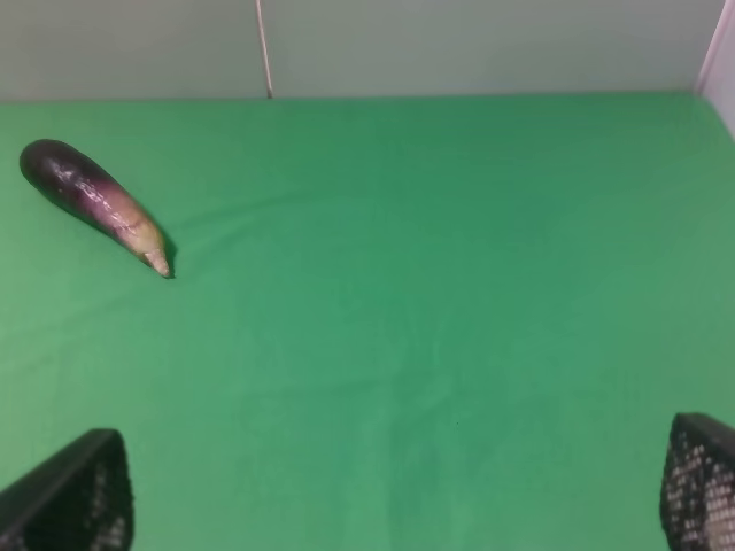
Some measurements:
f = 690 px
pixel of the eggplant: (95,214)
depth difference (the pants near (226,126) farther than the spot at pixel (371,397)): can't see any pants
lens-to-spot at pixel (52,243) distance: 54 cm
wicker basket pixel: no wicker basket visible
